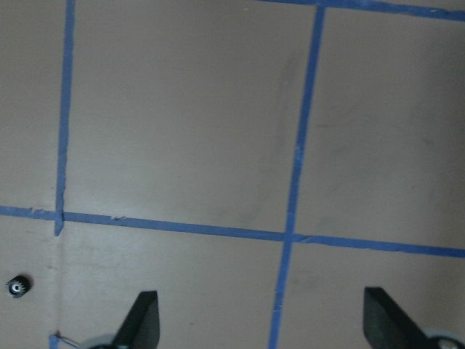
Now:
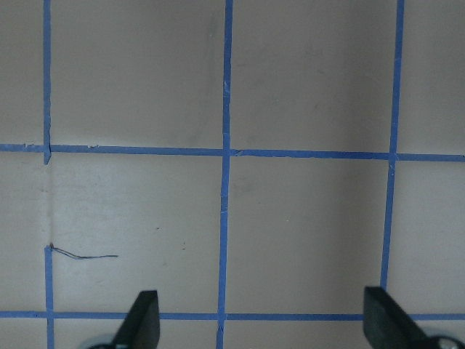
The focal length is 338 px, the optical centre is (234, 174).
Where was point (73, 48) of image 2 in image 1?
[100, 89]
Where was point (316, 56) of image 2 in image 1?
[421, 122]
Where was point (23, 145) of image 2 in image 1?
[29, 209]
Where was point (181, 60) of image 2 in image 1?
[241, 115]
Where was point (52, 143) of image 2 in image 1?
[66, 210]
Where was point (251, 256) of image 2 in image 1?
out of view
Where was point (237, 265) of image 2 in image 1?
out of view
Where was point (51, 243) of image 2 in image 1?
[57, 332]
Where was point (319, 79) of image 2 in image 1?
[421, 153]
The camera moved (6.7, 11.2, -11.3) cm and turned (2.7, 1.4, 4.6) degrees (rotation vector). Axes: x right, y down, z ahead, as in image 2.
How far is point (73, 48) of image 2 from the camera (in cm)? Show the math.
In image 1: (100, 89)
Lens distortion: small
With the camera's turn undone = (100, 89) rotated by (-2.7, -1.4, -4.6) degrees = (86, 116)
Shift in y = 116 - 48 = 68 px
Pixels from centre = 116 - 174 = -58 px
Depth = (focal length * move down - pixels from centre * move ahead) / shift = (338 * 11.2 - (-58) * (-11.3)) / 68 = (3785.6 - 655.4) / 68 = 3130.2 / 68 = 46.0 cm
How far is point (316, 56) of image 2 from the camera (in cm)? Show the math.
In image 1: (421, 122)
Lens distortion: small
With the camera's turn undone = (421, 122) rotated by (-2.7, -1.4, -4.6) degrees = (405, 125)
Shift in x = 405 - 316 = 89 px
Pixels from centre = 405 - 234 = 171 px
Depth = (focal length * move right - pixels from centre * move ahead) / shift = (338 * 6.7 - 171 * (-11.3)) / 89 = (2264.6 - (-1932.3)) / 89 = 4196.9 / 89 = 47.2 cm
